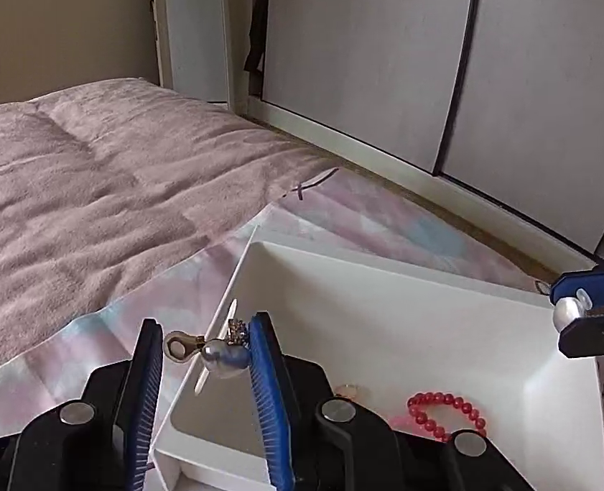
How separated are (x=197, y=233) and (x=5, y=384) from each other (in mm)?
254

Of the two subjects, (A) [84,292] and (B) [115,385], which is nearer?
(B) [115,385]

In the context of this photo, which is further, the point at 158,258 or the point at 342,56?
the point at 342,56

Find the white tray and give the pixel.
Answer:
(575,443)

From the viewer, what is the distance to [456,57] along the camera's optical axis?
4.598 ft

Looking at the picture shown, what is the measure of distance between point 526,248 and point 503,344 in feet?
4.67

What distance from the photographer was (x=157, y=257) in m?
0.43

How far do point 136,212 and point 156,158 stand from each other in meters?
0.12

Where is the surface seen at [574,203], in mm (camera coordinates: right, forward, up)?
(1017, 1396, 129)

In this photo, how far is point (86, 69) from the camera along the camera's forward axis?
1.32m

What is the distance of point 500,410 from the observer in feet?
1.17

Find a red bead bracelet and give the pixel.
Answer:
[446,410]

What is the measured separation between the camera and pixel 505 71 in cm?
133.6

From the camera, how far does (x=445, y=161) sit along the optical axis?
164.2cm

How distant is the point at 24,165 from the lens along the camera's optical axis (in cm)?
51.6

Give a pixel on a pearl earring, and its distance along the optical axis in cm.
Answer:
(220, 354), 11.9 cm

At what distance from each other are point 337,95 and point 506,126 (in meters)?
0.72

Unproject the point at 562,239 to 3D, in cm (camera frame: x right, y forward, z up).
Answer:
(101.1, 147.9, 0.6)

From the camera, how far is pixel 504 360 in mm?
357
